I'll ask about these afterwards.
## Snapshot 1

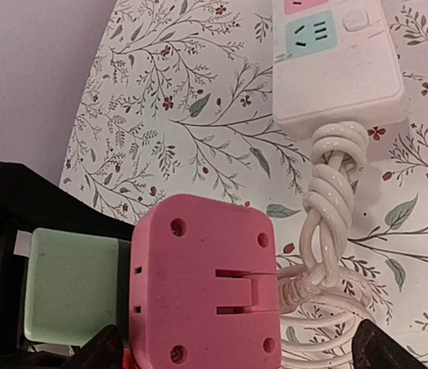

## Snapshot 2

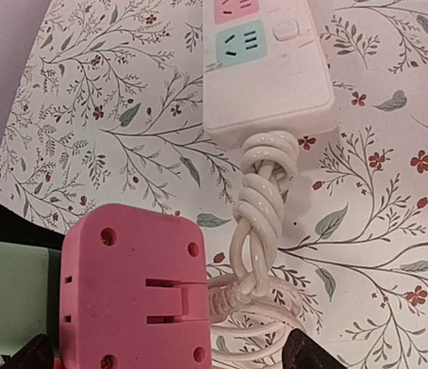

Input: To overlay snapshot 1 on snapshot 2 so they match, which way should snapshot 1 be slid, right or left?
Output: left
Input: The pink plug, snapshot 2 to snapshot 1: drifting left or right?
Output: right
